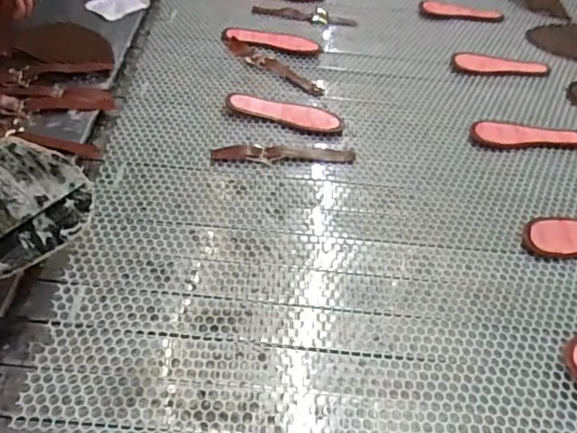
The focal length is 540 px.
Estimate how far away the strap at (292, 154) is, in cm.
94.9
